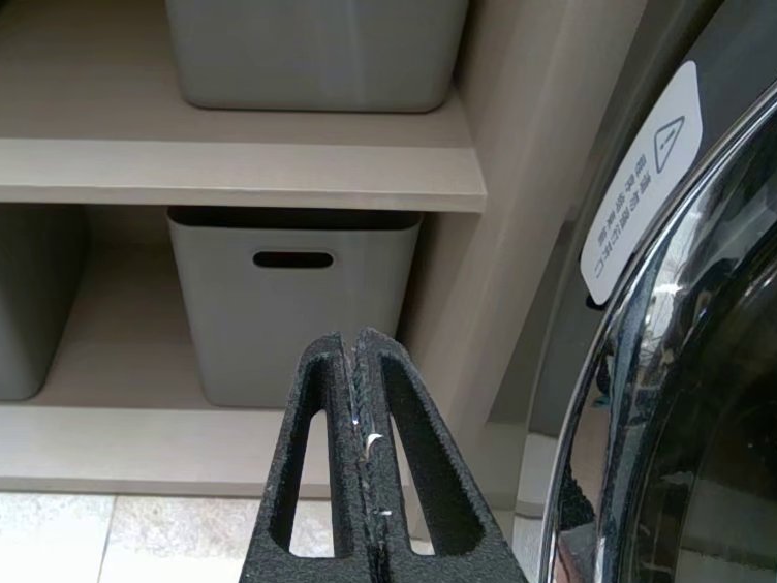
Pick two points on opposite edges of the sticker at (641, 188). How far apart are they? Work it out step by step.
Actual size ≈ 9.1 cm
Endpoints: (586, 285), (698, 91)
Size in the image = sqrt((698 - 586)^2 + (285 - 91)^2) = 224 px
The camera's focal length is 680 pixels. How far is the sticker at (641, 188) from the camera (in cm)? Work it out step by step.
Distance from the camera = focal length * actual size / size in the image = 680 * 9.1 / 224 = 27.6 cm
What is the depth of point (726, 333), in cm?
23.6
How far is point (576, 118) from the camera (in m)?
0.395
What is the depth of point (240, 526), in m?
0.807
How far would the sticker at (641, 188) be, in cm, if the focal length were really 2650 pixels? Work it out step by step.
Distance from the camera = focal length * actual size / size in the image = 2650 * 9.1 / 224 = 107.7 cm
